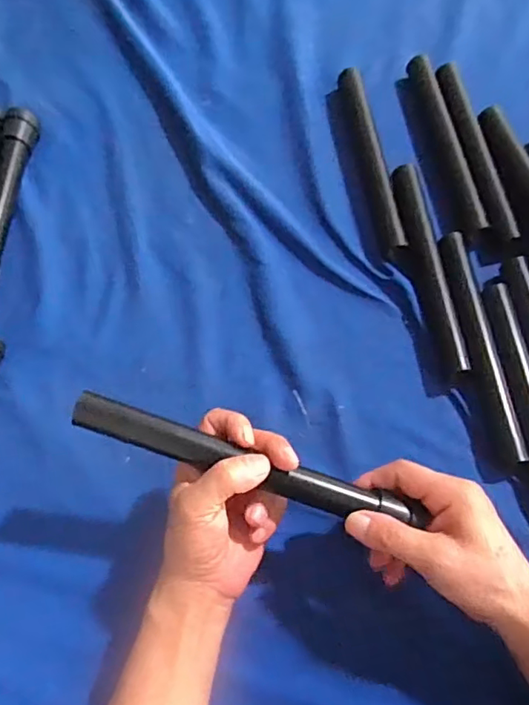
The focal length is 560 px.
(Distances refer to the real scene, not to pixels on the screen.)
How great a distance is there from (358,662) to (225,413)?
0.695 feet

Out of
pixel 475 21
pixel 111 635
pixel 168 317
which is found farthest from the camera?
pixel 475 21

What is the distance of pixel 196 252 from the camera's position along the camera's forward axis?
0.562m

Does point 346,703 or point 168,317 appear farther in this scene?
point 168,317

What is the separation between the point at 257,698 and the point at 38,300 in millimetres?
397

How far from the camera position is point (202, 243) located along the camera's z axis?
565 millimetres

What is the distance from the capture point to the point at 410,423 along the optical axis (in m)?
0.469

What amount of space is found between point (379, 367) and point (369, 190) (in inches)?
7.37

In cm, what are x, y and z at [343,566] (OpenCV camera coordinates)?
(6.2, 17.1, 40.9)

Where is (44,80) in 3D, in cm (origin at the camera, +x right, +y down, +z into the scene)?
(-23.6, -27.4, 66.3)

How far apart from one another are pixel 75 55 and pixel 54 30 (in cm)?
5.0

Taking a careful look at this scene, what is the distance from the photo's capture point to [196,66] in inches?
26.18

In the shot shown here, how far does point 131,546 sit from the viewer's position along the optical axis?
1.379 ft

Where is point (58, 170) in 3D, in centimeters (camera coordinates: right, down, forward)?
(-20.8, -17.0, 60.6)

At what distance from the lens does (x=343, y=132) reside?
2.031 feet

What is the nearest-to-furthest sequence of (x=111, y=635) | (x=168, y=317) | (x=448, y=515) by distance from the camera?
(x=448, y=515)
(x=111, y=635)
(x=168, y=317)

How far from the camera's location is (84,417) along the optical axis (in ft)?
1.174

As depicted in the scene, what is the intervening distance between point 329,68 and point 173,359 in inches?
14.43

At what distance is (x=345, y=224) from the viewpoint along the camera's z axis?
563 millimetres

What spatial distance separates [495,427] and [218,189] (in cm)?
34.3

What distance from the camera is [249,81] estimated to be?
656mm

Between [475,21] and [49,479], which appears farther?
[475,21]

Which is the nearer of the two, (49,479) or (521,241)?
(49,479)
